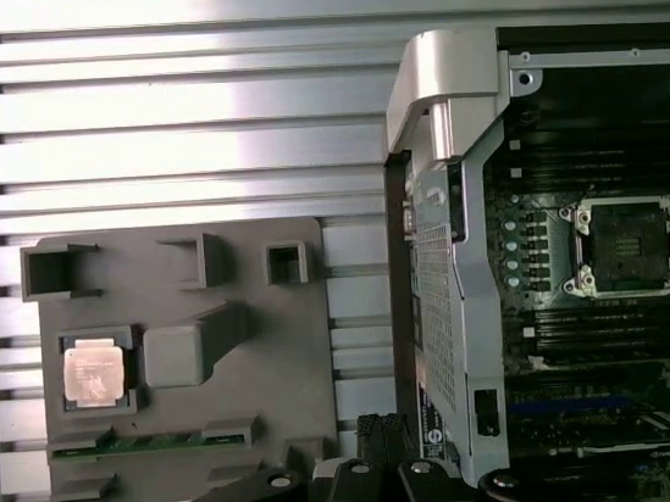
### Give me the range from the camera to the spot at (411,9). Use cm. Leave out the unit.
37.7

### Now find how far the spot at (468,91) is from the spot at (411,9). Use cm. Leave out the unit.
20.9

### Let me know whether the spot at (468,91) is farther from the camera than 27 cm.
no

### the depth at the spot at (524,81)? Use cm. Leave out the unit.
21.1

### how far away is the spot at (354,349) from the camera in this shot
Use cm. Leave out the unit.
37.6

### Depth to the spot at (579,385), please. Use cm. Leave out the unit.
35.2

